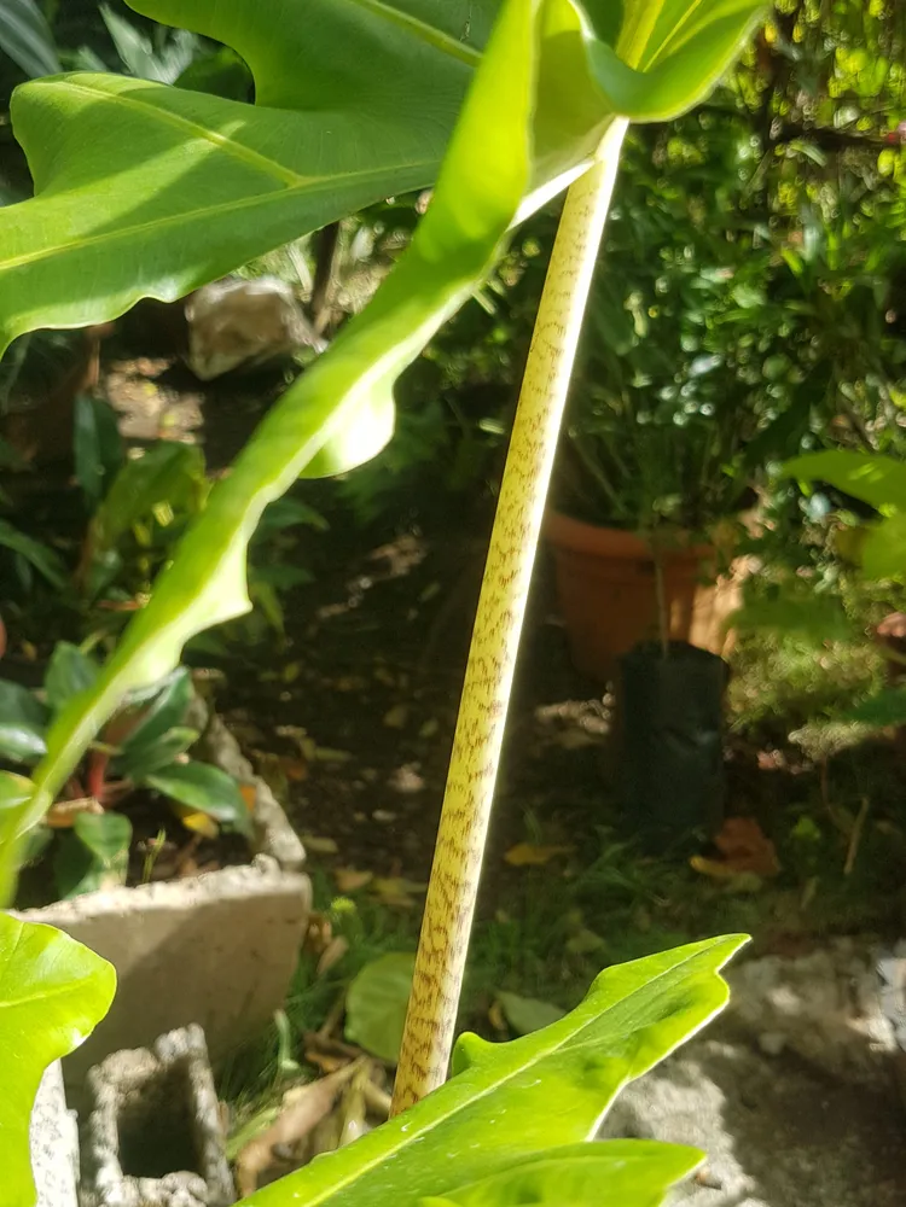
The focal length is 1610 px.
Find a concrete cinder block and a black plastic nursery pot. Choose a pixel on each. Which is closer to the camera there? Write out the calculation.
Concrete cinder block: pixel (190, 955), depth ≈ 174.4 cm
Black plastic nursery pot: pixel (671, 741), depth ≈ 214.0 cm
Depths: 174.4 < 214.0
Closer: concrete cinder block
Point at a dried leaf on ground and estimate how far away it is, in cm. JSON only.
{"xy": [290, 1126], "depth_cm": 178.0}
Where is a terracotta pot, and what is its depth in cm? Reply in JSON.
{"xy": [631, 594], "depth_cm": 238.0}
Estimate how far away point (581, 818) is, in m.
2.241
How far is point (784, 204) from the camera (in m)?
2.316
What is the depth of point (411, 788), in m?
2.306
